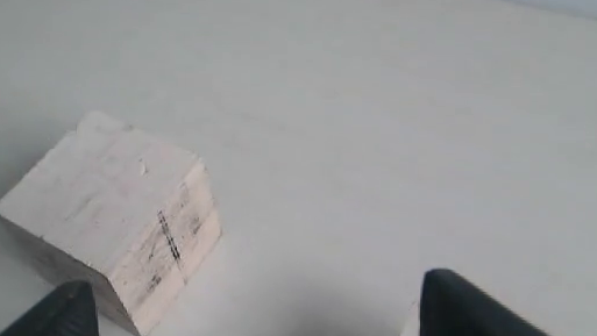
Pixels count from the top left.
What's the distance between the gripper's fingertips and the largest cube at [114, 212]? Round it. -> About 7 inches
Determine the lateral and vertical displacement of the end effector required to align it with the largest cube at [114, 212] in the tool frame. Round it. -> 3 inches to the left, then 2 inches down
